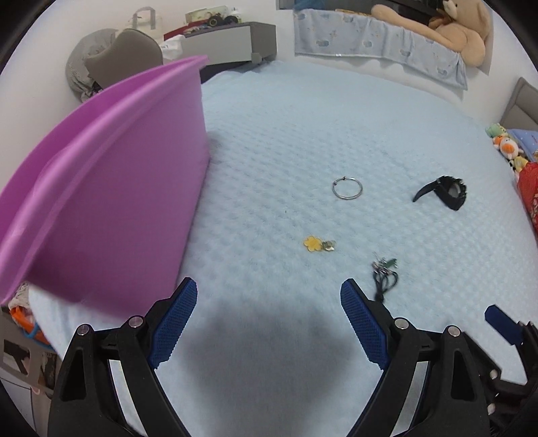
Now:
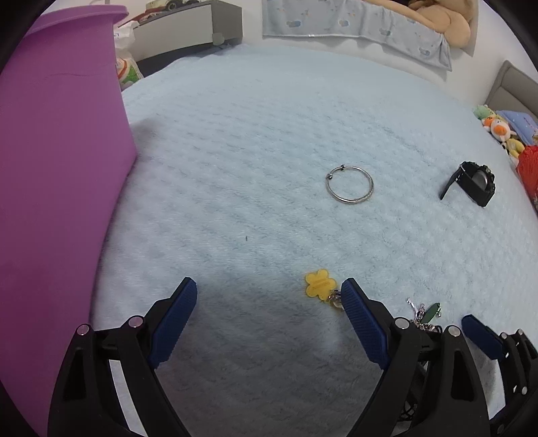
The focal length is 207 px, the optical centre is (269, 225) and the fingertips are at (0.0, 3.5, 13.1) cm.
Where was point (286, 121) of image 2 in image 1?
[310, 143]
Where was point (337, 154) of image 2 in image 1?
[342, 169]
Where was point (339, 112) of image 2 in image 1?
[349, 137]
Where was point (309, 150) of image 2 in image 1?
[324, 166]
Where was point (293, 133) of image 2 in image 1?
[314, 153]
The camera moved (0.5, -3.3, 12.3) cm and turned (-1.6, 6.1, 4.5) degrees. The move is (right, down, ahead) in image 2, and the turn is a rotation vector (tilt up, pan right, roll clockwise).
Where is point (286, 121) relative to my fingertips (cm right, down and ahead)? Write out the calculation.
In image 1: (310, 143)
Lens distortion: too large to triangulate
Depth by eye ~ 23.8 cm
Right of the camera ~ 2.3 cm
Down from the camera ~ -13.2 cm
Offset = (right, down, depth) - fingertips = (2.3, -13.2, 23.8) - (0.0, 3.5, 13.1) = (2.3, -16.7, 10.7) cm
Between the fingers? no
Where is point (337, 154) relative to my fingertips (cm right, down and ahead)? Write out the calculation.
In image 1: (342, 169)
Lens distortion: small
With the camera's turn undone = (342, 169) rotated by (1.6, -6.1, -4.5) degrees = (314, 160)
Disparity in x = 314 - 337 = -23 px
Pixels from centre = 314 - 269 = 45 px
Depth = (focal length * move right - pixels from centre * move ahead) / disparity = (207 * 0.5 - 45 * 12.3) / (-23) = (103.5 - 553.5) / (-23) = -450 / (-23) = 19.6 cm
Right of the camera ~ 7.1 cm
Down from the camera ~ -7.3 cm
Offset = (right, down, depth) - fingertips = (7.1, -7.3, 19.6) - (0.0, 3.5, 13.1) = (7.1, -10.8, 6.5) cm
Between the fingers? no
